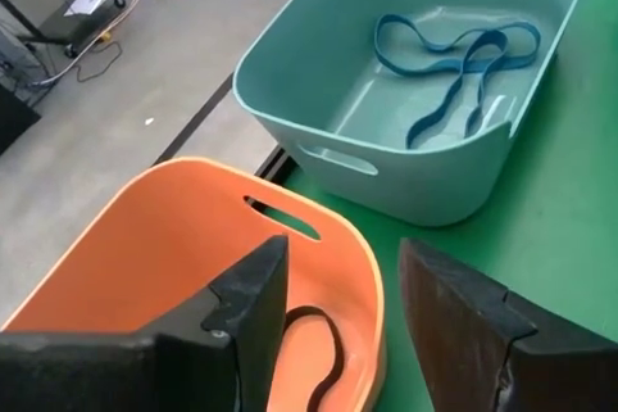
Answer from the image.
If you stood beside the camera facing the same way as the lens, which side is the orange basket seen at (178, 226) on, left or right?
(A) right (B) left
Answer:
B
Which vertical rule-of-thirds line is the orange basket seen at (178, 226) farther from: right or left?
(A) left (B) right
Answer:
B
